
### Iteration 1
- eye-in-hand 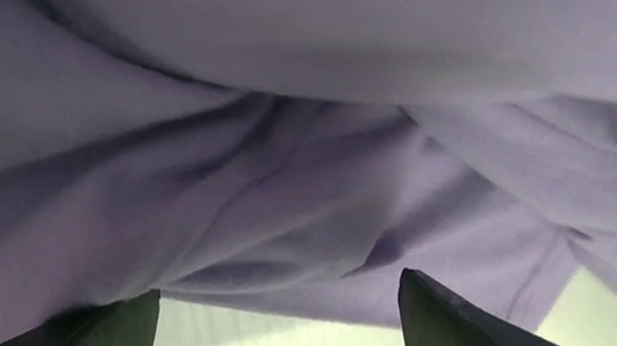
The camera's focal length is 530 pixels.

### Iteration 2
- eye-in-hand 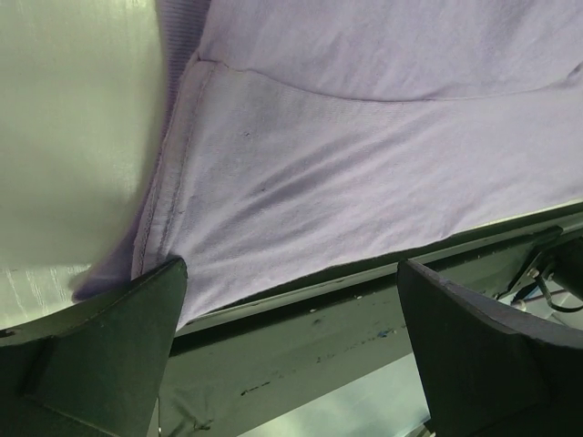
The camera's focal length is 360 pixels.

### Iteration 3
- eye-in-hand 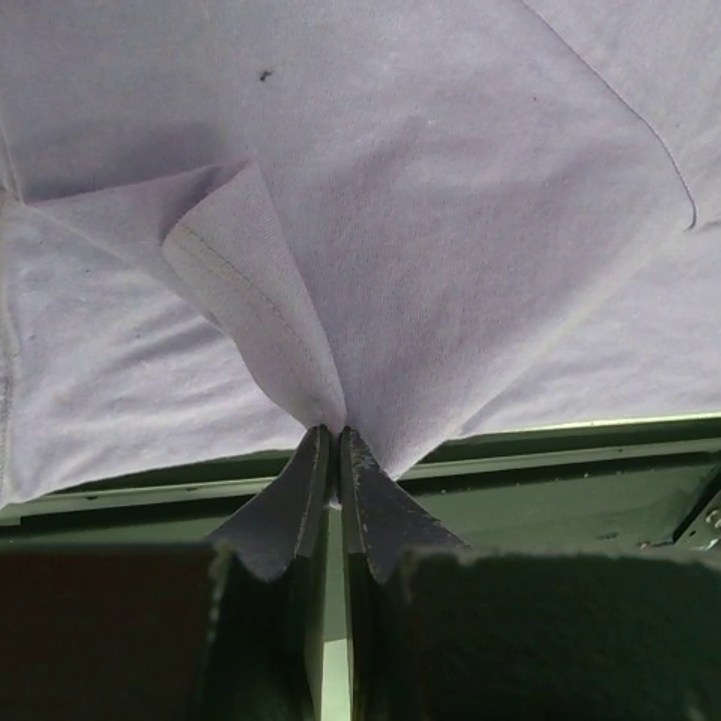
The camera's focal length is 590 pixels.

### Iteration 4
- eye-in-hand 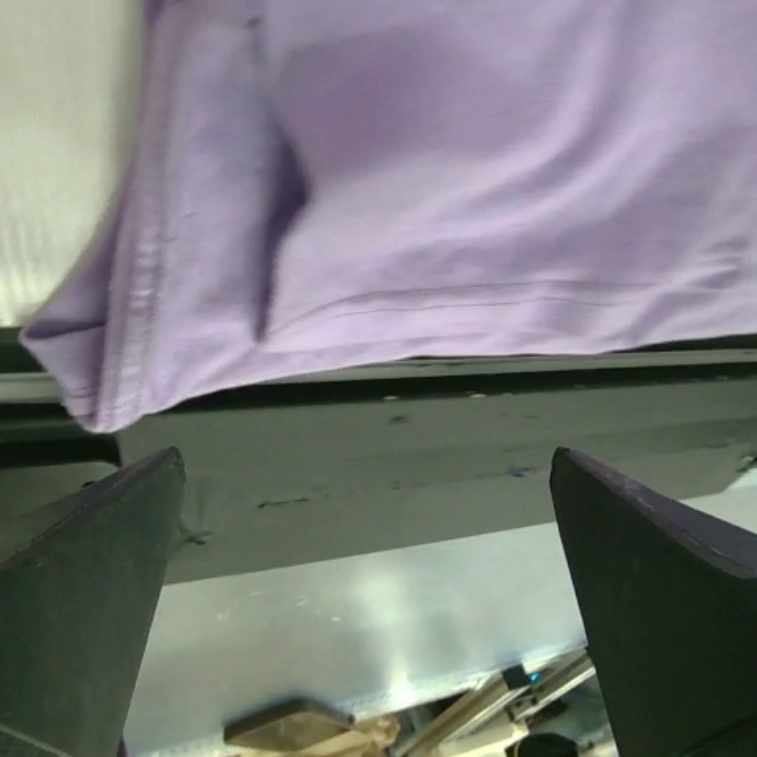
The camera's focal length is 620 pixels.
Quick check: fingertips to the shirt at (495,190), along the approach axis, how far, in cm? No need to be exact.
Around 7 centimeters forward.
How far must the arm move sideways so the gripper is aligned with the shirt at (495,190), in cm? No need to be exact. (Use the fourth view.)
Around 4 centimeters to the right.
